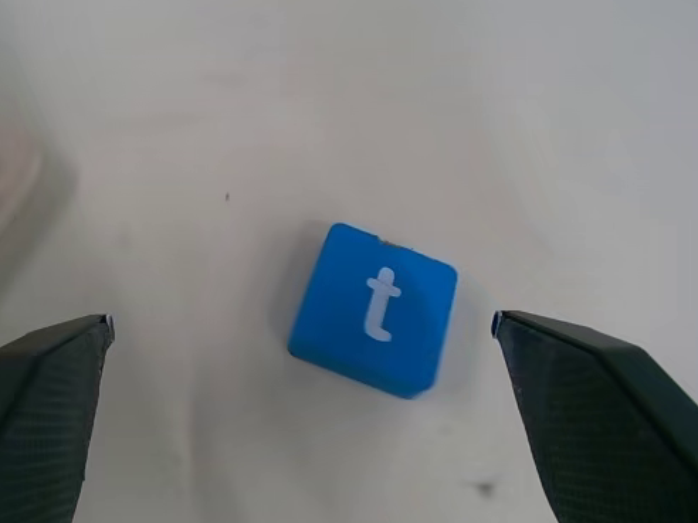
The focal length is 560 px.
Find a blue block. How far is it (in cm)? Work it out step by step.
Pixel: (373, 316)
Opposite edges: (308, 285), (444, 337)
Size in pixels = sqrt((444 - 308)^2 + (337 - 285)^2) = 146 px
True size ≈ 3.4 cm
Depth = focal length * true size / size in pixels = 560 * 3.4 / 146 = 13.0 cm
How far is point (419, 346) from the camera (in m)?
0.128
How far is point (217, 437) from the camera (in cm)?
12.5
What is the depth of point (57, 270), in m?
0.135
